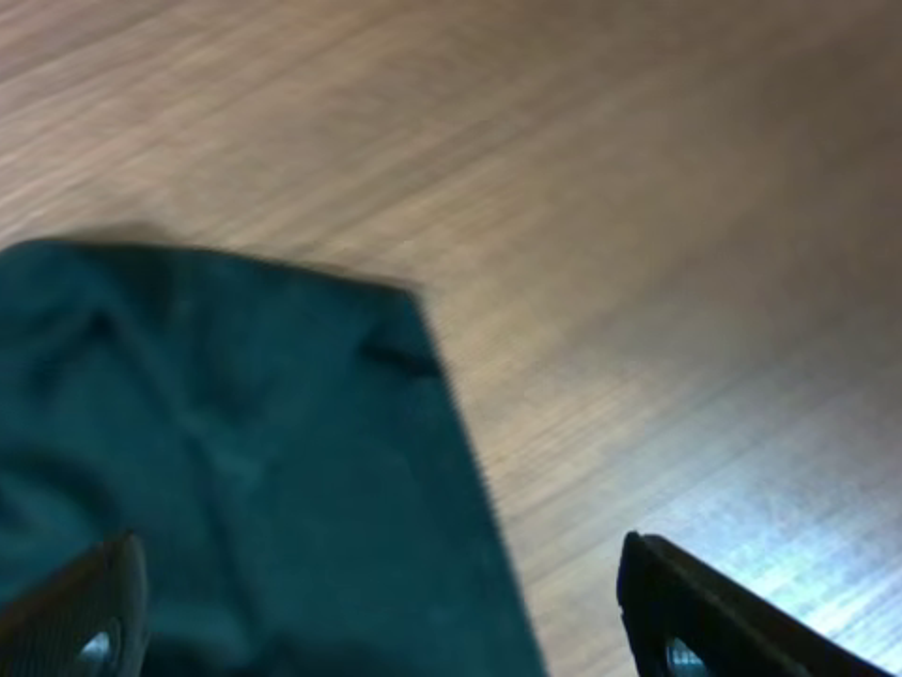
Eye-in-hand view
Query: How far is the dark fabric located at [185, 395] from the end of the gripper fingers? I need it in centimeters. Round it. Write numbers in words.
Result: Eighteen centimetres
